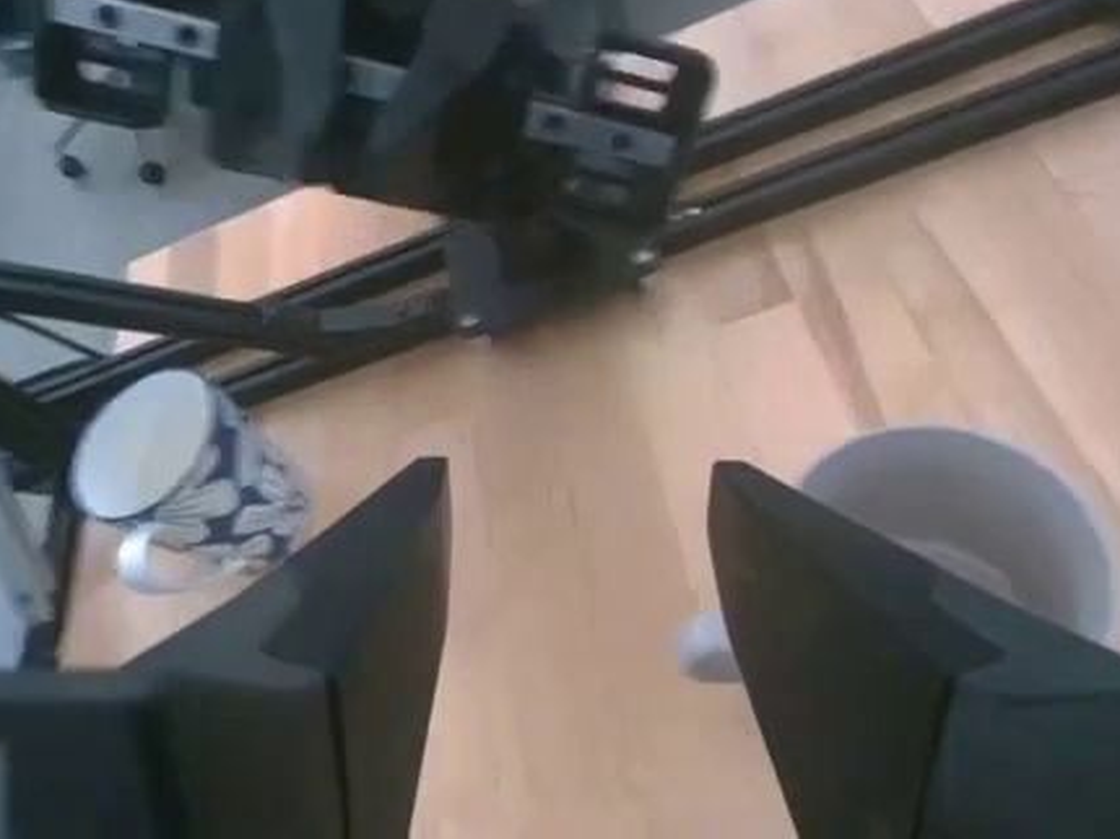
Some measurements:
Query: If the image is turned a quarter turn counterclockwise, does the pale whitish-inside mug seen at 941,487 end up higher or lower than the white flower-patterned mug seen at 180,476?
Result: higher
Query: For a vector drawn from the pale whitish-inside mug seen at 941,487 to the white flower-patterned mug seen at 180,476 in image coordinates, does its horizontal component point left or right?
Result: left
